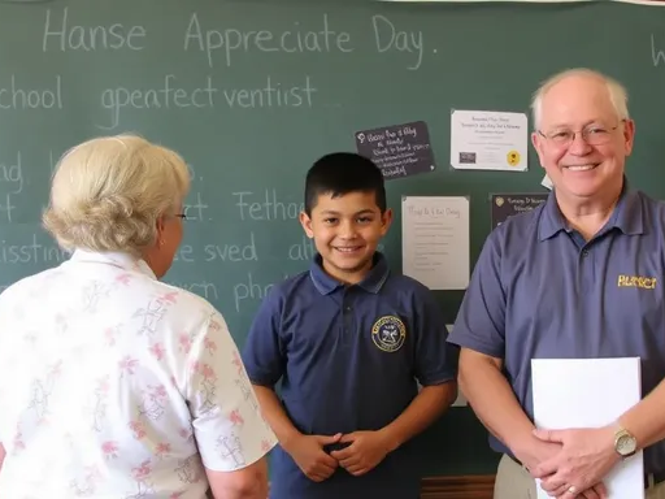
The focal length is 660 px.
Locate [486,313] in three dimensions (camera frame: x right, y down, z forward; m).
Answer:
(0.33, 0.14, 1.40)

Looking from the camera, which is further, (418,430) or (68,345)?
(418,430)

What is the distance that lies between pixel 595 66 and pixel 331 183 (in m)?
0.89

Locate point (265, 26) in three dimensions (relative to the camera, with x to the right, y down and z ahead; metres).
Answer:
(-0.19, -0.62, 1.83)

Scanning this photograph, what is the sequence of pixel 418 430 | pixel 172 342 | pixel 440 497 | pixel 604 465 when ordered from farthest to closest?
pixel 440 497
pixel 418 430
pixel 604 465
pixel 172 342

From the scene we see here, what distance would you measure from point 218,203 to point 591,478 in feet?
3.80

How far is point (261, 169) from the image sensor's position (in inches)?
72.4

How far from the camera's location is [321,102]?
6.05 feet

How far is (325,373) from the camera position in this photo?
1586 millimetres

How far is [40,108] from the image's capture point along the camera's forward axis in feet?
5.96

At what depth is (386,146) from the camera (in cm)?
185

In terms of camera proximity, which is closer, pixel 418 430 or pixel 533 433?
pixel 533 433

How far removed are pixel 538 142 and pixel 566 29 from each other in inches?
26.3

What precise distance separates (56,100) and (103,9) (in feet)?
0.92

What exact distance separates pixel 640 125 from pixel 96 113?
1.54 meters

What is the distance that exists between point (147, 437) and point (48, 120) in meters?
1.15

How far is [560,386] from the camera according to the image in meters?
1.24

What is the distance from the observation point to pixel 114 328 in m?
0.98

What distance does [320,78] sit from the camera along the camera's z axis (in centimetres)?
184

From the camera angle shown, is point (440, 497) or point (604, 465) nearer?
point (604, 465)

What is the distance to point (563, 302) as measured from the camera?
133 centimetres

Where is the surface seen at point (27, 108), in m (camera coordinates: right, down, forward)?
(-0.83, -0.39, 1.82)

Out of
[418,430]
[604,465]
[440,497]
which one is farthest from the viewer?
[440,497]
